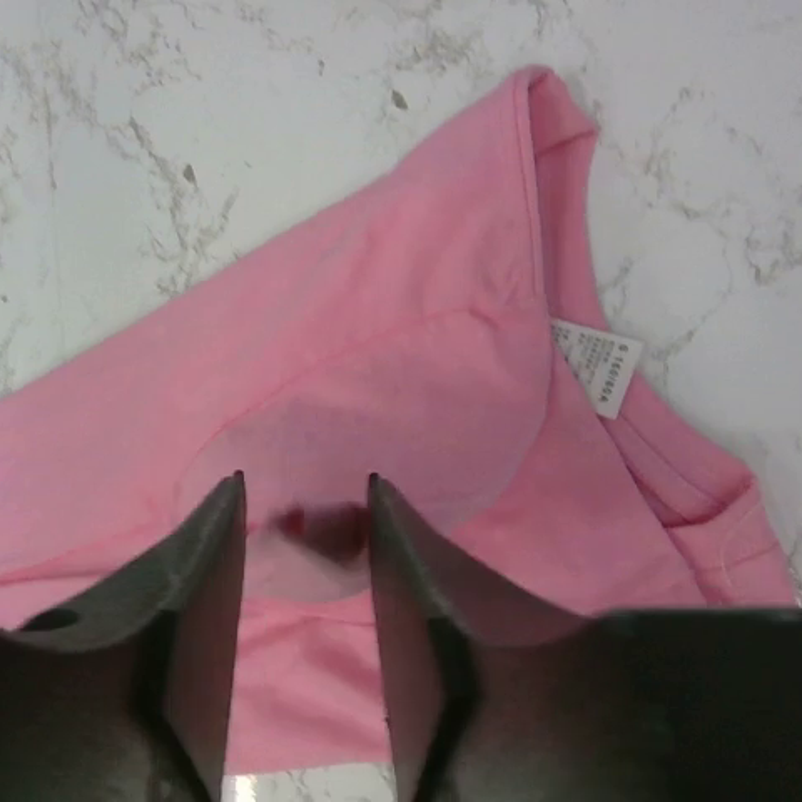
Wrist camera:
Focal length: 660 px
Someone who gets it right says the small white tag at (602,358) is on which side of the gripper in the camera view, right or left?
right
If this image were split down the middle into two tiles, which tile would hold the small white tag at (602,358), right or left?
right
